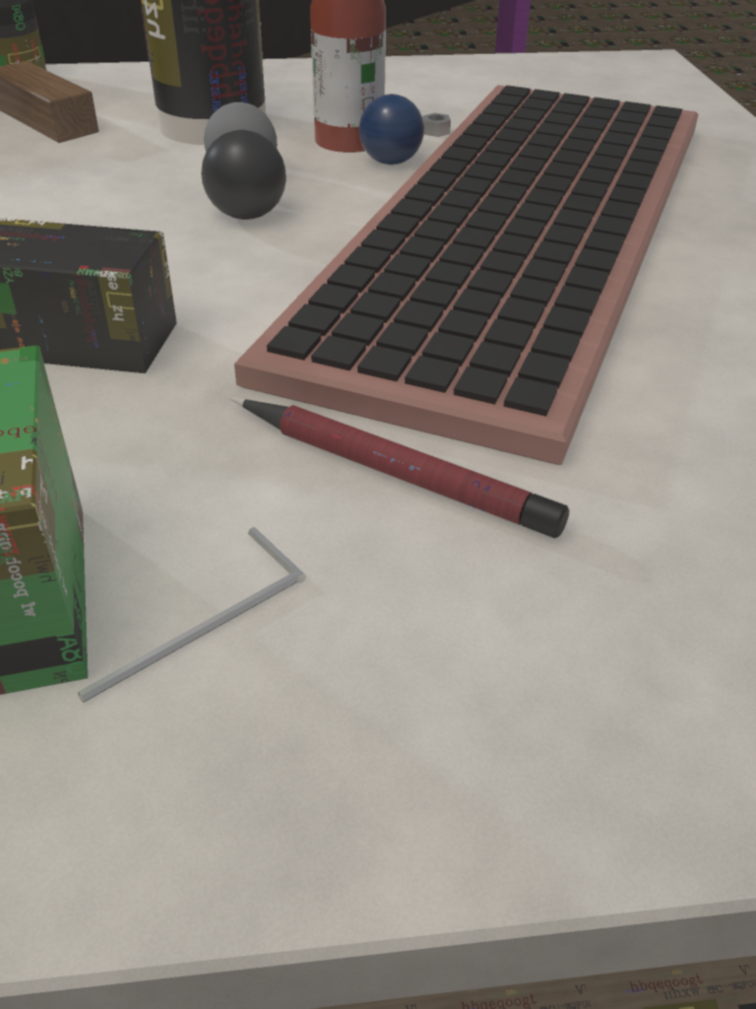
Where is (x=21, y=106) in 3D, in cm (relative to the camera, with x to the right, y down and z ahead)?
(-21.9, -24.4, 57.3)

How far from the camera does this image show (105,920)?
21.0 cm

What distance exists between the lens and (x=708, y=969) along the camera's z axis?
1.097 m

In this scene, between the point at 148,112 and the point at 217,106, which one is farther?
the point at 148,112

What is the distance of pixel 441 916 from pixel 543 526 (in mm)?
130

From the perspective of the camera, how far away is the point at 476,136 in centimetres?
53.1

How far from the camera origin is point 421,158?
548 mm

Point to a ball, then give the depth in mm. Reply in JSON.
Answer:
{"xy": [391, 129], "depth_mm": 513}

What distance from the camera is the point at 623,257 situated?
425 millimetres

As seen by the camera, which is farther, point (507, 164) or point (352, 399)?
point (507, 164)

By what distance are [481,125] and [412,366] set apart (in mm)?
259

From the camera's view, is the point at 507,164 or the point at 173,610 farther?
the point at 507,164

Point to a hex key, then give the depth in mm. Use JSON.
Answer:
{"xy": [206, 625], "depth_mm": 271}

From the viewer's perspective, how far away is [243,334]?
398mm

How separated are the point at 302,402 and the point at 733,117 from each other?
0.415m

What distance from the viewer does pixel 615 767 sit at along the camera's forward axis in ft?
0.790

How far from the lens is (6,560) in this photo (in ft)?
0.739

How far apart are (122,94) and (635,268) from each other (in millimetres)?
393

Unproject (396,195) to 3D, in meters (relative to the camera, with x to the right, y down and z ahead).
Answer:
(0.009, -0.157, 0.474)
